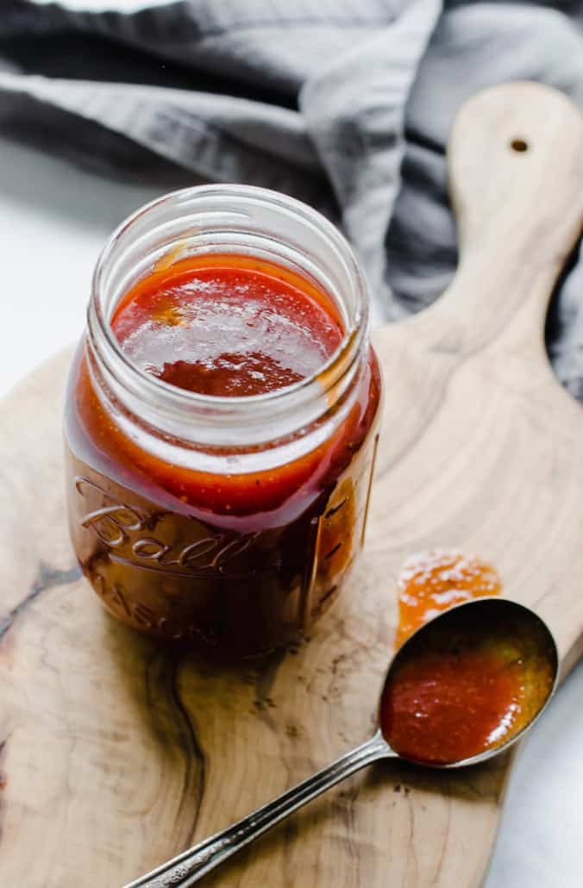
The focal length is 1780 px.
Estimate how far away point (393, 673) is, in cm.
50.4
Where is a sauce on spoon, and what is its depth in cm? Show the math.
Position in the image: (464, 687)
Edges: (384, 735), (546, 638)
Span in the image = sqrt((546 - 384)^2 + (735 - 638)^2) = 189 px
Physical span: about 5.4 cm
Depth = focal length * physical span / span in the image = 1780 * 5.4 / 189 = 50.9 cm
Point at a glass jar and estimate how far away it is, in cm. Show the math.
Position in the image: (222, 463)
Edges: (210, 647), (235, 185)
Span in the image = sqrt((235 - 210)^2 + (647 - 185)^2) = 463 px
Physical span: about 11.8 cm
Depth = focal length * physical span / span in the image = 1780 * 11.8 / 463 = 45.4 cm
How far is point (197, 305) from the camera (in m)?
0.461
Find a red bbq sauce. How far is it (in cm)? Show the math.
Position in the image: (222, 516)
Edges: (207, 648), (232, 258)
Span in the image = sqrt((232 - 207)^2 + (648 - 258)^2) = 391 px
Physical span: about 10.1 cm
Depth = focal length * physical span / span in the image = 1780 * 10.1 / 391 = 46.0 cm
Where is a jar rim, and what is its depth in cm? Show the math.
Position in the image: (217, 403)
Edges: (90, 335), (367, 296)
Span in the image = sqrt((367 - 90)^2 + (335 - 296)^2) = 280 px
Physical span: about 6.8 cm
Depth = focal length * physical span / span in the image = 1780 * 6.8 / 280 = 43.2 cm
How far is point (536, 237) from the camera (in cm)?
60.5
